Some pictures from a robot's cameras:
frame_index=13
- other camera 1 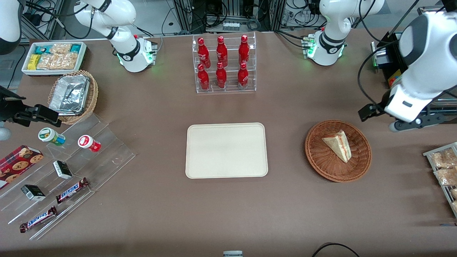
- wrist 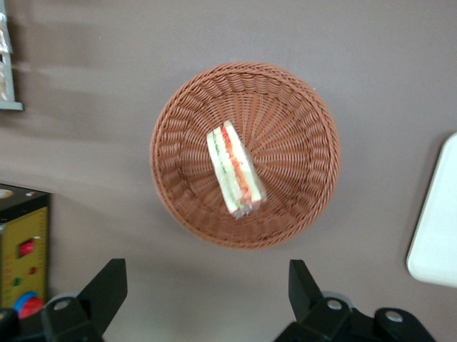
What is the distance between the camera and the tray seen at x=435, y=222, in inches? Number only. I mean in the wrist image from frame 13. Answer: 18.7
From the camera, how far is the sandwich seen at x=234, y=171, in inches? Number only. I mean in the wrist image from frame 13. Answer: 15.3
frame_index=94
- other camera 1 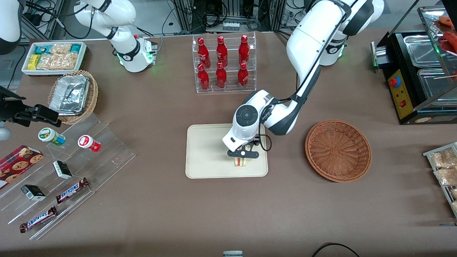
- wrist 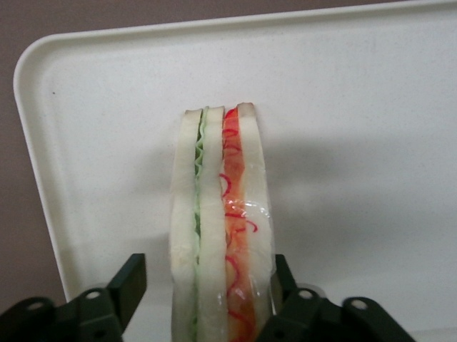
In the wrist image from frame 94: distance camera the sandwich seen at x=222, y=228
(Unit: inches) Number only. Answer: 5.0
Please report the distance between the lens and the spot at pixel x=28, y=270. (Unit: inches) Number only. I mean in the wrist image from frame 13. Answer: 19.6
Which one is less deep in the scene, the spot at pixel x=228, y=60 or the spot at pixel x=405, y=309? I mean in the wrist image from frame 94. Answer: spot at pixel x=228, y=60
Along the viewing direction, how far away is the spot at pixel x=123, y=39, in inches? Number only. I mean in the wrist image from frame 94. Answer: 6.9
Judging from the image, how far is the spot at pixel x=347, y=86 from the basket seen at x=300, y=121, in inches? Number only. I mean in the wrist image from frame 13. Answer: 3.7
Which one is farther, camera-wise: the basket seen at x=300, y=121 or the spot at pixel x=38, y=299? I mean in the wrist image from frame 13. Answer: spot at pixel x=38, y=299
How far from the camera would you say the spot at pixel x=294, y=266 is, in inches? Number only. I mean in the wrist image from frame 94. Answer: 8.4
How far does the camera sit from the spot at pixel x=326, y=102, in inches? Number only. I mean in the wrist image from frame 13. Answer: 17.9
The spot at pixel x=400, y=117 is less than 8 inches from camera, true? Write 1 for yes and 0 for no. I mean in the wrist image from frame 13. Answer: 0
